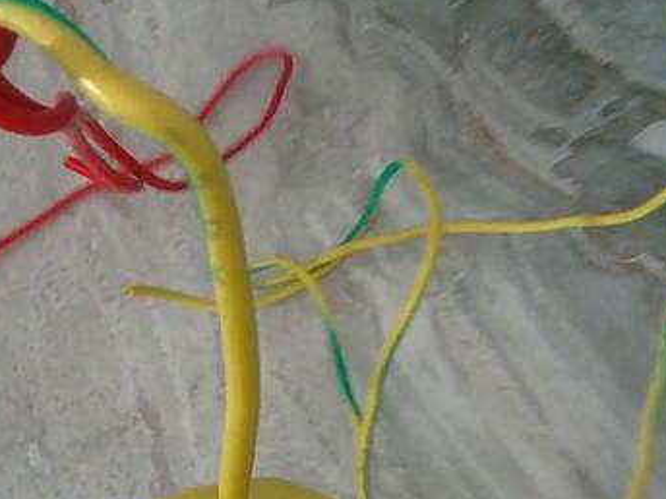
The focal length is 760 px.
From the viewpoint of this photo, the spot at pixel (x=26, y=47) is 26.8 cm away.
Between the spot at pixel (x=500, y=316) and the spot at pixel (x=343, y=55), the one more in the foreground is the spot at pixel (x=500, y=316).
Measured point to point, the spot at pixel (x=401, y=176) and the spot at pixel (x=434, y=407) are 6.9 cm apart.
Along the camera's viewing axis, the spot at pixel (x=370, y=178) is 23.2 cm out.
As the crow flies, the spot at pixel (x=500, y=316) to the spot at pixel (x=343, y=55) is 9.9 cm.
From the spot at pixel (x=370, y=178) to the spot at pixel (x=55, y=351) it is 11.0 cm.
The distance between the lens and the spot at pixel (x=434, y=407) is 20.6 cm.
